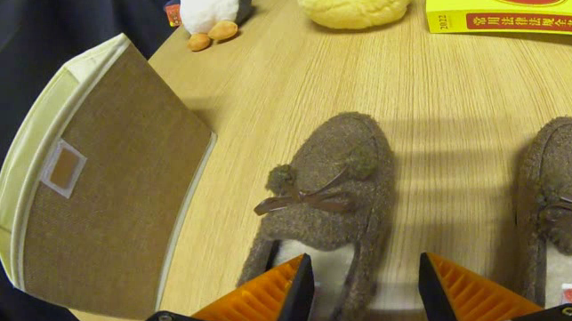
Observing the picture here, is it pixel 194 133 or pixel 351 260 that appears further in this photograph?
pixel 194 133

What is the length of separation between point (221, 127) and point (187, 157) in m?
0.074

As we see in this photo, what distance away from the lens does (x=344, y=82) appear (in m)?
0.311

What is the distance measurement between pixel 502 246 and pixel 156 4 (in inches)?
40.31

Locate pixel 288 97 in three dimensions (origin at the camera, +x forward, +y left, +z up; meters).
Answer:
(0.332, -0.001, 0.083)

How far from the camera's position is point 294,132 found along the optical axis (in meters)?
0.301

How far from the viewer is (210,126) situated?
1.177 ft

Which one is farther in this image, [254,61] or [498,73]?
[254,61]

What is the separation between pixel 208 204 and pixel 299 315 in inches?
8.16

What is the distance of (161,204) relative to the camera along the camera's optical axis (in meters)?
0.263

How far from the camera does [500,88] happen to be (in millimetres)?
226

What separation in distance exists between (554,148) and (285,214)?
18.1 cm

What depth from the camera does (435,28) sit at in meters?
0.293

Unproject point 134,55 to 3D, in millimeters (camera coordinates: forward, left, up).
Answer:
(208, 134, 94)

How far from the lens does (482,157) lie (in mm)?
204

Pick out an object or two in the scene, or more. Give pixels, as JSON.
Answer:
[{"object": "storage box", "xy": [98, 185]}]

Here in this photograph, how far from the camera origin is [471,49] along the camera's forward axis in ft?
0.870

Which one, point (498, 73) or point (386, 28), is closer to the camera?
point (498, 73)
